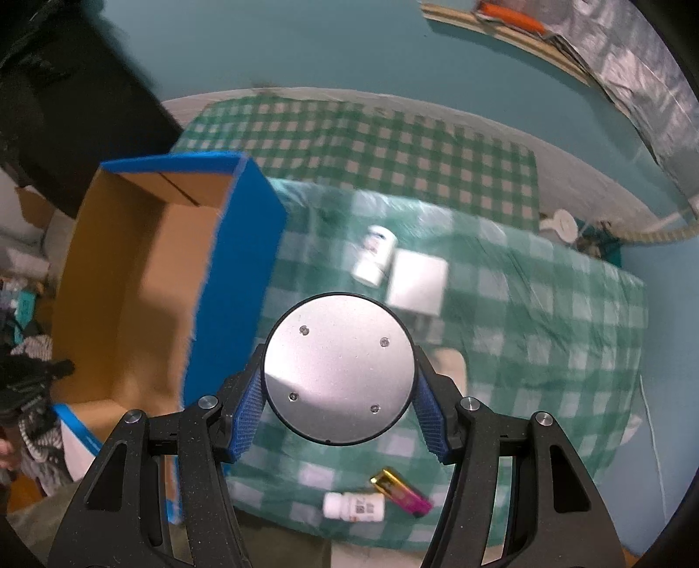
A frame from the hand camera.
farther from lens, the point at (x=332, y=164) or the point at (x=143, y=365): point at (x=332, y=164)
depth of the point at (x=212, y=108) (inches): 29.2
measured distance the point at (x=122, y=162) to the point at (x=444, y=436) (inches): 12.9
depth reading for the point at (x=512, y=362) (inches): 8.7
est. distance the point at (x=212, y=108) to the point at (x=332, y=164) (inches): 22.2
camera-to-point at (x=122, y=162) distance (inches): 7.4
